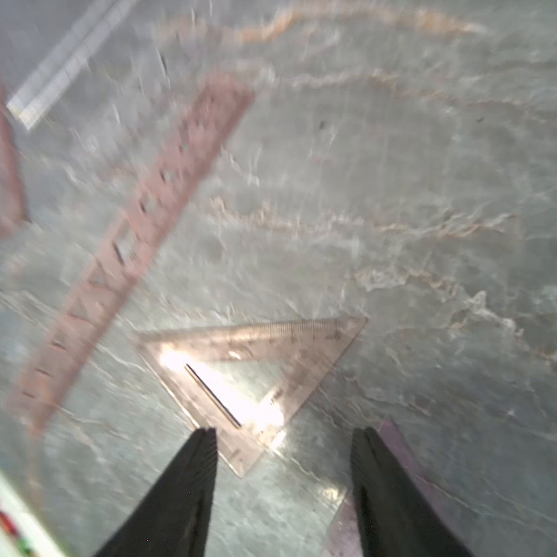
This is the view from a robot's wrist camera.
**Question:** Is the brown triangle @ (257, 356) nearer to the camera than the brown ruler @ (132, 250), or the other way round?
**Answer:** the brown triangle

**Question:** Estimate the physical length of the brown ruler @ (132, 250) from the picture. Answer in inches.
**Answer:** 8.2 in

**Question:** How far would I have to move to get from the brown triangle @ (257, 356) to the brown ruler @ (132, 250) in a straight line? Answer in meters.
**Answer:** 0.088 m

